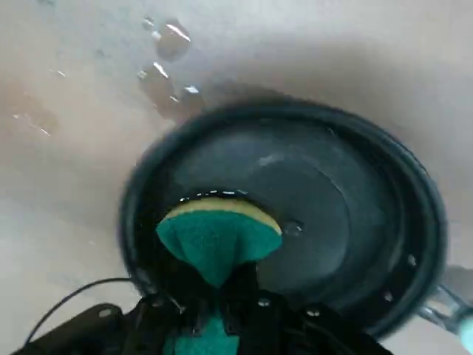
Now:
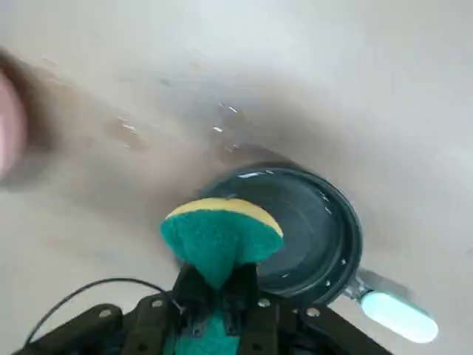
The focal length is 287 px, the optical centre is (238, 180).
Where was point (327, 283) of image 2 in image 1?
[388, 296]
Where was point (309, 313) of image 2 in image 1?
on the gripper
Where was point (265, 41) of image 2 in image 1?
out of view
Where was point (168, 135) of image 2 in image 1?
[82, 94]
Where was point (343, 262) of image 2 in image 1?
[411, 262]
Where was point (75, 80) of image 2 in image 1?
out of view
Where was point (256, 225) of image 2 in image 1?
moved
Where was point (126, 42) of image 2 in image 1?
out of view
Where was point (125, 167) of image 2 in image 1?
[43, 157]
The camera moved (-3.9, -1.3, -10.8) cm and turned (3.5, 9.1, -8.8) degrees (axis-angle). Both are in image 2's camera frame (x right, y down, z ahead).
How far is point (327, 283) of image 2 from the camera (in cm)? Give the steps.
Match in image 1: (388, 296)
Lens distortion: small
Corrected for the turn = (388, 296) rotated by (-3.5, -9.1, 8.8) degrees = (318, 327)
Parallax in y = 327 - 283 = 44 px
Pixels from centre = 327 - 180 = 147 px
Depth = (focal length · move down - pixels from centre · move ahead) / parallax = (287 · (-1.3) - 147 · (-10.8)) / 44 = (-373.1 - (-1587.6)) / 44 = 1214.5 / 44 = 27.6 cm
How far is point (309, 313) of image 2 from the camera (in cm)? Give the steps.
Match in image 1: it moves with the camera, so can't triangulate
Depth ≈ 9.8 cm
